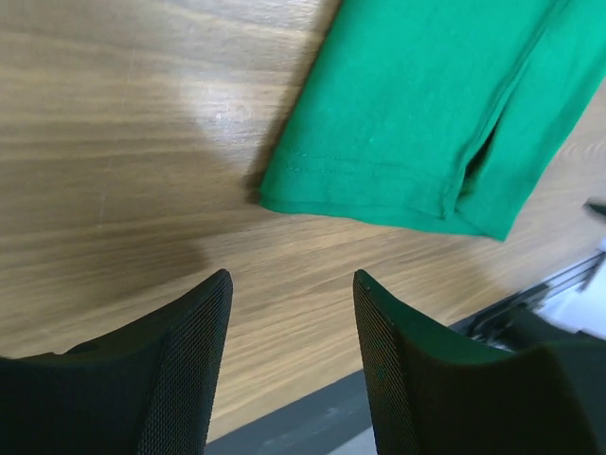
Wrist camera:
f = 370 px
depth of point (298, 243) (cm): 18.3
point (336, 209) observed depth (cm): 17.2
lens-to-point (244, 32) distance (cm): 11.5
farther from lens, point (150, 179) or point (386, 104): point (386, 104)
